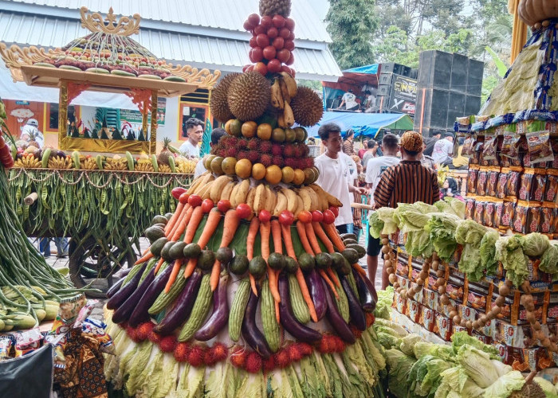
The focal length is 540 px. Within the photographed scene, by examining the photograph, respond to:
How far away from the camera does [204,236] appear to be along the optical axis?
263cm

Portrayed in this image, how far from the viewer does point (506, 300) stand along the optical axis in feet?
10.7

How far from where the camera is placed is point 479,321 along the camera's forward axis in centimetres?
340

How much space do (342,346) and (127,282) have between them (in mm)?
1150

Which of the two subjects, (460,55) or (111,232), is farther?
(460,55)

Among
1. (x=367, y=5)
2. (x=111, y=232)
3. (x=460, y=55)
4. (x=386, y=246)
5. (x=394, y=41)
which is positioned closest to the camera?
(x=386, y=246)

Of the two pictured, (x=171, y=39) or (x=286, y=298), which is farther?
(x=171, y=39)

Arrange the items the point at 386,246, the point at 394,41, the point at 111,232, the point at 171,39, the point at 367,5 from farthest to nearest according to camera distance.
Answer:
1. the point at 394,41
2. the point at 367,5
3. the point at 171,39
4. the point at 111,232
5. the point at 386,246

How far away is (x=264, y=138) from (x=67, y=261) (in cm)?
542

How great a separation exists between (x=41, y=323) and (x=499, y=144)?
3079mm

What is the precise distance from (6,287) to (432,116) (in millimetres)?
16831

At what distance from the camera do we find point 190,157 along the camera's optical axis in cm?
776

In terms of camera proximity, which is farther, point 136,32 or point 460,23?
point 460,23

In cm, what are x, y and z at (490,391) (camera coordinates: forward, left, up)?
(250, -97, -88)

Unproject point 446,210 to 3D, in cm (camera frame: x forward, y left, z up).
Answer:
(448, -137, -10)

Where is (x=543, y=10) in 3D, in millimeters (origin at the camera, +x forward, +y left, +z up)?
(3637, -1764, 1258)

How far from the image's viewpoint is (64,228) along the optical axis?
6.09 meters

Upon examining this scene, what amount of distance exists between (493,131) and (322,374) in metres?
2.27

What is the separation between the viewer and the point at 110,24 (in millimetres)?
6836

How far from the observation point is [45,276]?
10.3ft

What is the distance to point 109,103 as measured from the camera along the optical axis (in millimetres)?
9219

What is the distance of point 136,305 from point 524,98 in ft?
9.37

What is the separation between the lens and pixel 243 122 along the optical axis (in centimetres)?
279
